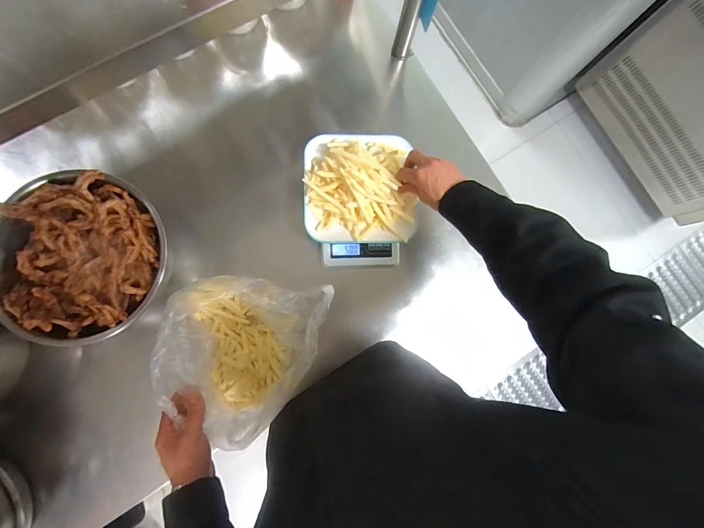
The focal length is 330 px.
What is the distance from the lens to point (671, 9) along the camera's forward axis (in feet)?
3.618

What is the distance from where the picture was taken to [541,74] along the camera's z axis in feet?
4.240

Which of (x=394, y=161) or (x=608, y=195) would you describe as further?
(x=608, y=195)

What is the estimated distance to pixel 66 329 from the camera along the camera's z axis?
0.506 meters

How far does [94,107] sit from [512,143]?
5.405 ft

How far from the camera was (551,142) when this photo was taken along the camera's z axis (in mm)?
1600

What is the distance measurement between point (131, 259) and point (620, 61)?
69.81 inches

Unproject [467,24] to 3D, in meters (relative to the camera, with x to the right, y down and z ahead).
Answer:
(0.464, -0.962, 1.338)

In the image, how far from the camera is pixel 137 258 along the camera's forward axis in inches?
20.74

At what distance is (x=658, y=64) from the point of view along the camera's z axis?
1211mm

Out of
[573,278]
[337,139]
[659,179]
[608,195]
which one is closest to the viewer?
[573,278]

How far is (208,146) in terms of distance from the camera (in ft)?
2.124

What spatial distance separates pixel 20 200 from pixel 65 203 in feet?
0.177

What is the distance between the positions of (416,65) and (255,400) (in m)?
0.755

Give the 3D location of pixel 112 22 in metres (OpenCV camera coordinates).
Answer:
(-0.260, -0.262, 0.362)

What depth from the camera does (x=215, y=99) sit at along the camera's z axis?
64.3 centimetres

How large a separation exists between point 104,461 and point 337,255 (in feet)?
1.970

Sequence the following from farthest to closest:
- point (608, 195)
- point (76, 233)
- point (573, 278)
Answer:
point (608, 195) → point (76, 233) → point (573, 278)

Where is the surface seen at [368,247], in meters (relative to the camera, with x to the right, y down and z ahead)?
(0.031, -0.033, 0.638)

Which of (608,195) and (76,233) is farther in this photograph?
(608,195)

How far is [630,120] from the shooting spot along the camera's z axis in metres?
1.379

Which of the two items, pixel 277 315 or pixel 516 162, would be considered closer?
pixel 277 315

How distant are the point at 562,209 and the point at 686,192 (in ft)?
1.475
